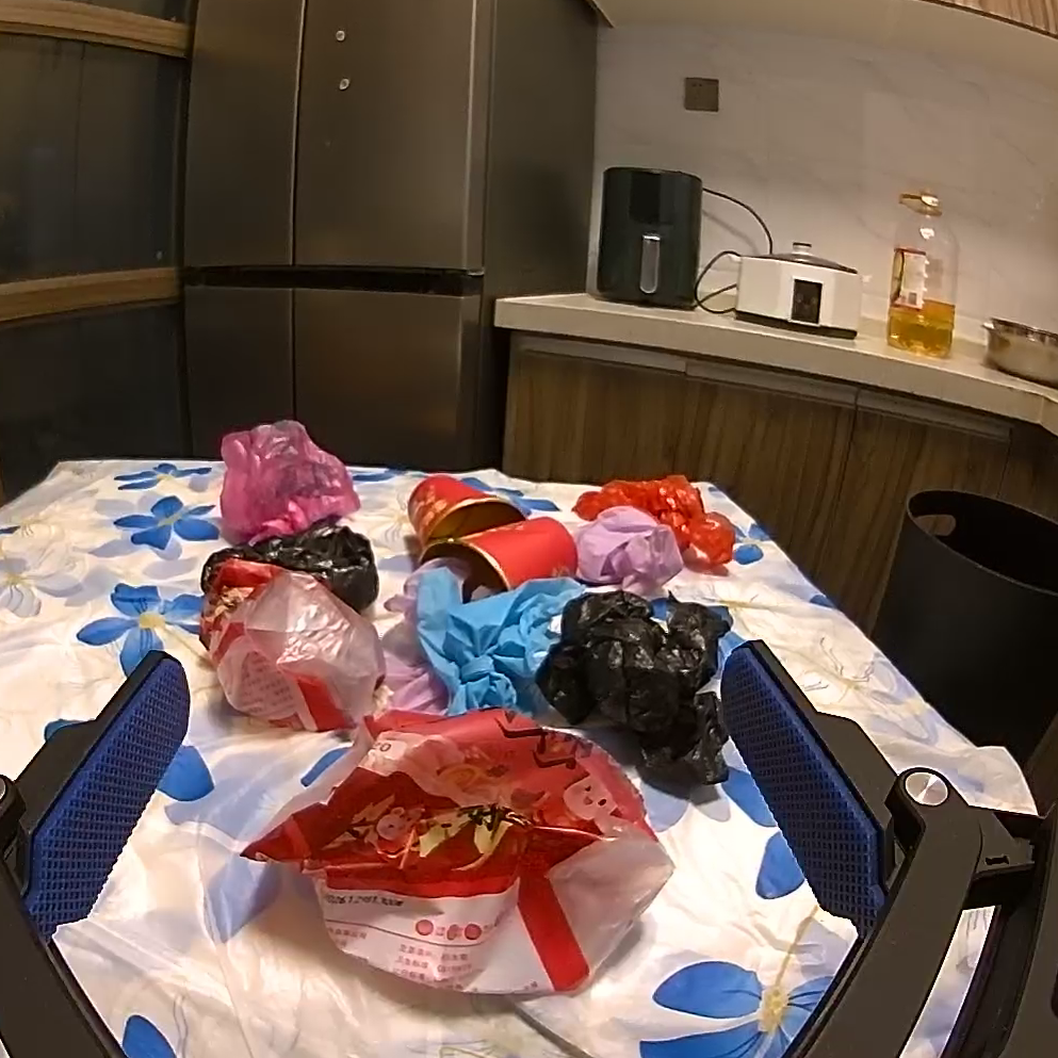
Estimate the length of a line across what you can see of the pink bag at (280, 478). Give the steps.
Actual size: about 10.0 cm
Opposite edges: (222, 494), (341, 462)
Apparent size = sqrt((341 - 222)^2 + (494 - 462)^2) = 123 px
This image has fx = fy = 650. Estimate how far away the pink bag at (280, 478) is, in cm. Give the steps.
Distance from the camera = focal length * actual size / apparent size = 650 * 10.0 / 123 = 52.8 cm
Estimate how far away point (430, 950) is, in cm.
17.8
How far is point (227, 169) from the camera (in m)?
1.19
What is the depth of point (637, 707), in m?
0.29
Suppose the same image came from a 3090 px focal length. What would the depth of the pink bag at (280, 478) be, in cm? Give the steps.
Distance from the camera = focal length * actual size / apparent size = 3090 * 10.0 / 123 = 251.2 cm
